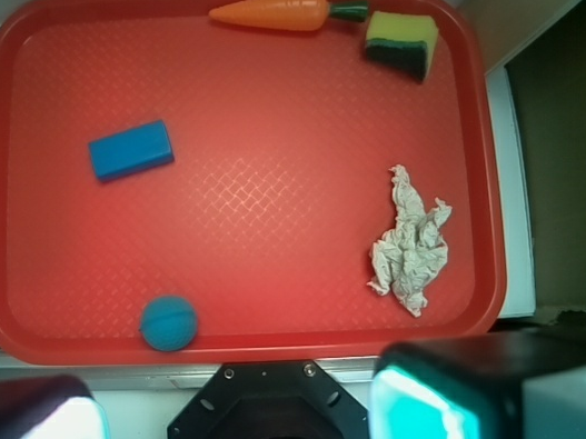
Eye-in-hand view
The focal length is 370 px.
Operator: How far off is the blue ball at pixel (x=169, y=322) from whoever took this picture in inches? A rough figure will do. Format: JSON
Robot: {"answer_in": 10}
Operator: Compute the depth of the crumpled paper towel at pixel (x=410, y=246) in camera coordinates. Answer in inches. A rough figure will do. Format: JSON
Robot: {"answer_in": 11}
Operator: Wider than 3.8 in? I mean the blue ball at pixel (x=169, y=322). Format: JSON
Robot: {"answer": false}
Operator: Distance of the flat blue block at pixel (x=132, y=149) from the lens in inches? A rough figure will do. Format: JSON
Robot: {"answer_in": 11}
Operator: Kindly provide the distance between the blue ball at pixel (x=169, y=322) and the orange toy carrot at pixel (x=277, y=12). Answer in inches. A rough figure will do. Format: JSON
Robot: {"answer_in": 11}
